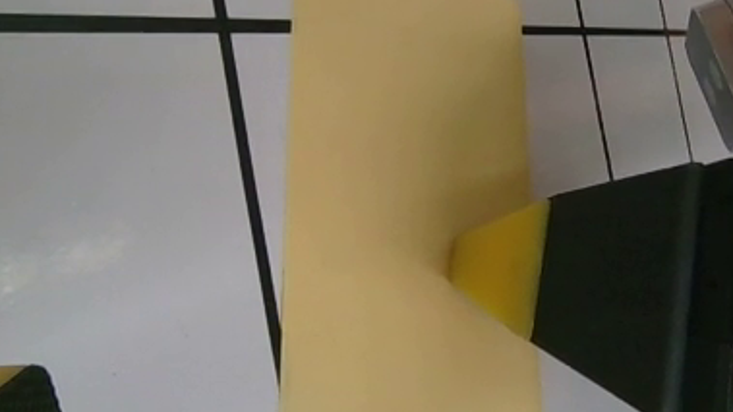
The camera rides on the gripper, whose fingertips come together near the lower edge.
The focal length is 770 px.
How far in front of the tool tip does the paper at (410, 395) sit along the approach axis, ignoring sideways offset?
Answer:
9.6 cm.
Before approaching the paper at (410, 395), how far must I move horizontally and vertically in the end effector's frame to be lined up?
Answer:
Right by 0.6 cm, down by 9.8 cm.
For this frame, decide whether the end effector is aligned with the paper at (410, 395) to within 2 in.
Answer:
No.
